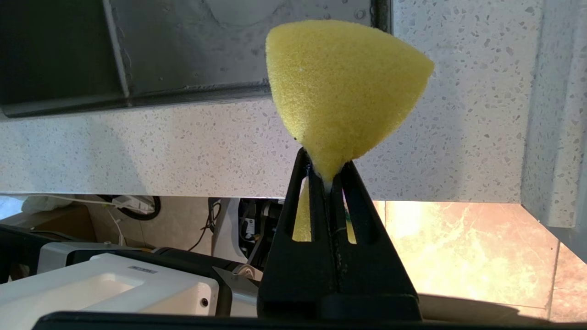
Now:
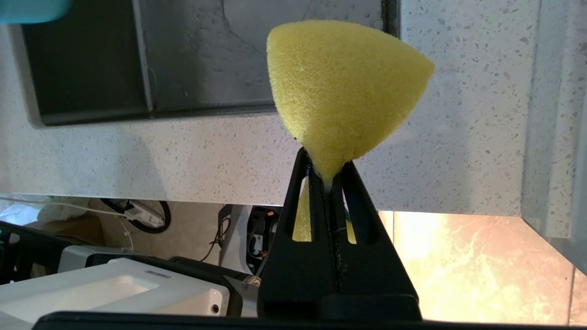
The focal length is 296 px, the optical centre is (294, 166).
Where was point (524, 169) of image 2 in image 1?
[525, 153]
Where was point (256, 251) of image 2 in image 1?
[248, 235]
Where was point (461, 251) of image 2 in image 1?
[451, 227]
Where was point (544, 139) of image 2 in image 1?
[549, 121]
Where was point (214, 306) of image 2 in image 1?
[203, 300]
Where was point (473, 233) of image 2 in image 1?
[464, 209]
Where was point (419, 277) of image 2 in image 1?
[411, 253]
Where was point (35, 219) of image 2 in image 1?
[19, 210]
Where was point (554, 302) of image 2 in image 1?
[539, 271]
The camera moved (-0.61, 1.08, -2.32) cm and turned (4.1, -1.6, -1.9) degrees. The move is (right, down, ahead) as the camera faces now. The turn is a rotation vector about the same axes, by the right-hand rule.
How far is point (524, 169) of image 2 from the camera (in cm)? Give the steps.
Match in image 1: (525, 153)
Lens distortion: small
With the camera's turn undone = (525, 153) rotated by (-4.1, 1.6, 1.9) degrees = (539, 182)
Parallax in x = 539 - 524 = 15 px
Pixels from centre = 539 - 294 = 245 px
Depth = (focal length * move right - pixels from centre * move ahead) / parallax = (296 * (-0.61) - 245 * (-2.32)) / 15 = (-180.56 - (-568.4)) / 15 = 387.84 / 15 = 25.9 cm
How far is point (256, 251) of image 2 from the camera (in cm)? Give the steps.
Match in image 1: (248, 235)
Lens distortion: small
With the camera's turn undone = (248, 235) rotated by (-4.1, 1.6, 1.9) degrees = (253, 256)
Parallax in y = 256 - 251 = 5 px, too small to triangulate
Depth ~ 116.9 cm
